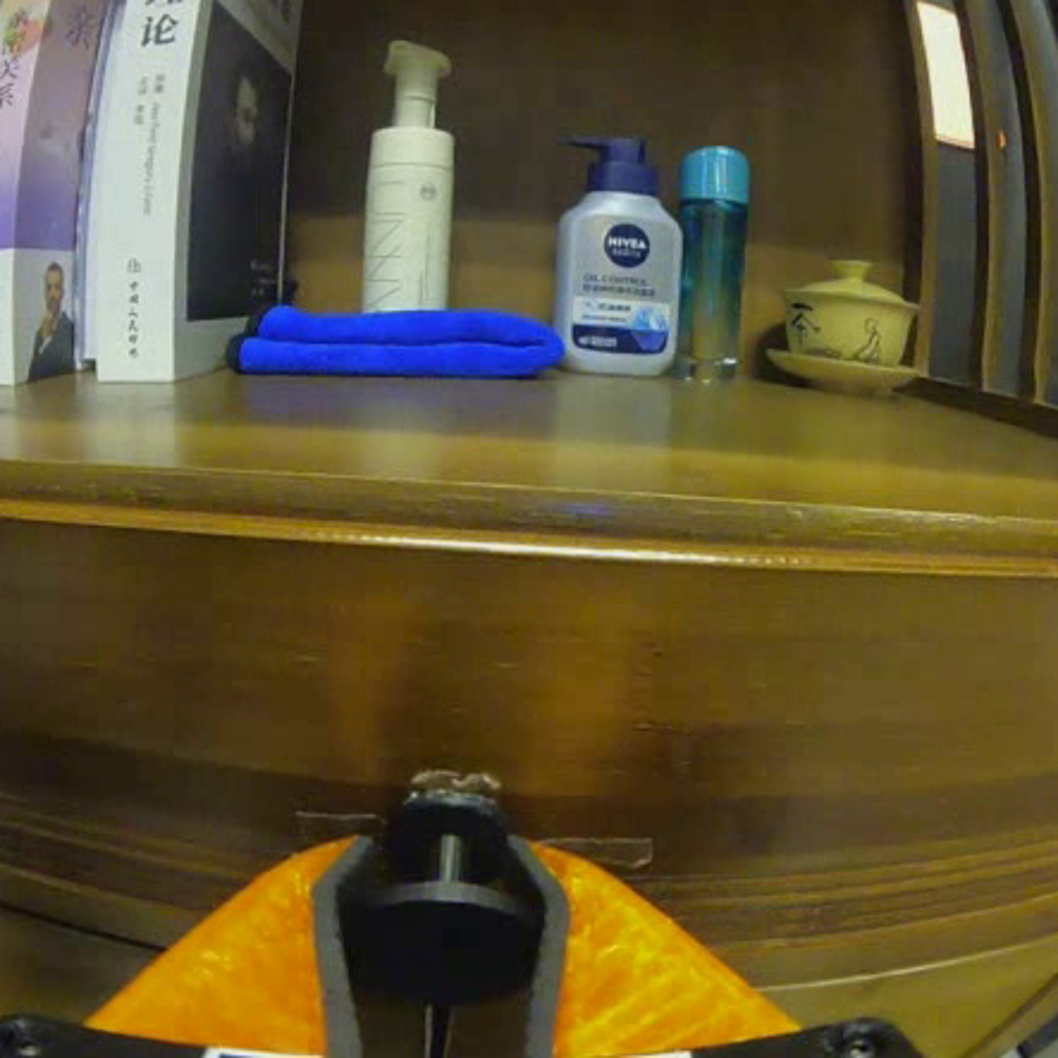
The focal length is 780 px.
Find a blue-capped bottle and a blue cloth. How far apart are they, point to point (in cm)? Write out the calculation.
Blue-capped bottle: pixel (712, 177), depth ≈ 33.2 cm
Blue cloth: pixel (309, 345), depth ≈ 30.6 cm
Difference across the image ≈ 21.7 cm
Depth difference = 33.2 − 30.6 = 2.6 cm
Straight-line distance = √(difference across the image² + depth difference²) = √(21.7² + 2.6²) = 21.9 cm
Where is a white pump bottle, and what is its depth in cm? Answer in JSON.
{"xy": [404, 285], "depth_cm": 36.6}
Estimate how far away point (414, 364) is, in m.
0.309
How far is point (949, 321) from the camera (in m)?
0.377
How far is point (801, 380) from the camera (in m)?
0.396
